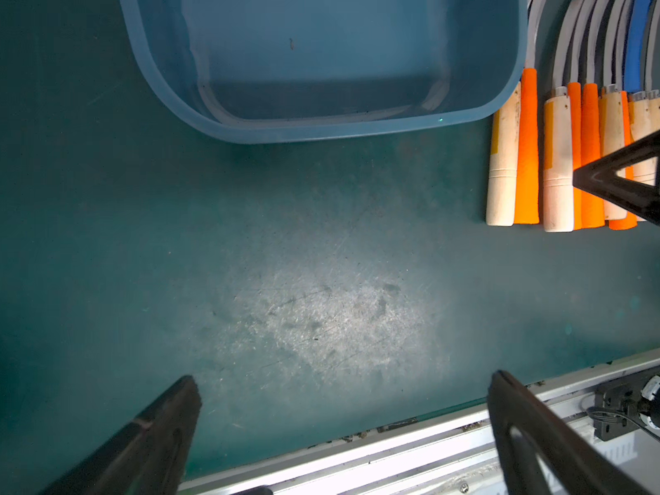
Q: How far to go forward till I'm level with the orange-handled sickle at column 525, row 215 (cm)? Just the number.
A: 19.9
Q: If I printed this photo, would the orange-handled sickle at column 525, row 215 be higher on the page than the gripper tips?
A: yes
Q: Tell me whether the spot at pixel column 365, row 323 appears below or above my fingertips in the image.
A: above
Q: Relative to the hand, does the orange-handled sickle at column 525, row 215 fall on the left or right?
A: right
